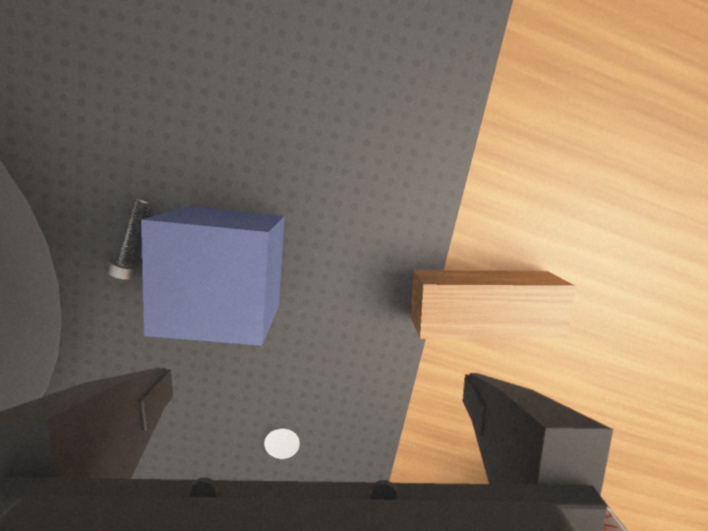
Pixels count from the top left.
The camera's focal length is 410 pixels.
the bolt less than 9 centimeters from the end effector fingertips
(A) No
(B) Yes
A
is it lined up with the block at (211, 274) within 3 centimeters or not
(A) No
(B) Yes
A
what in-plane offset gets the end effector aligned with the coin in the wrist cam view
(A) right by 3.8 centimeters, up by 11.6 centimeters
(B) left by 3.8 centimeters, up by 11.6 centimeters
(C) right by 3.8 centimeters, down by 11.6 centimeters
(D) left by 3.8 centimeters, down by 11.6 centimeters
D
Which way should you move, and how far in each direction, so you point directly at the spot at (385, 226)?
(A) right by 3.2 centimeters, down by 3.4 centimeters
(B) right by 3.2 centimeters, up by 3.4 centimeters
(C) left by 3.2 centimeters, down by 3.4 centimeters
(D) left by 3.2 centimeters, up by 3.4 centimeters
B
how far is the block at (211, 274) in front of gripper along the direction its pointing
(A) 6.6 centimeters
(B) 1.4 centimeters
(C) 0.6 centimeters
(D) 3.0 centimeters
A
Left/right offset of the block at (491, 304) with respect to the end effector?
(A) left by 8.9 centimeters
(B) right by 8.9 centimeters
B
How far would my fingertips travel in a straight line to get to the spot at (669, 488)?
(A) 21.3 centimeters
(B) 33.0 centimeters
B
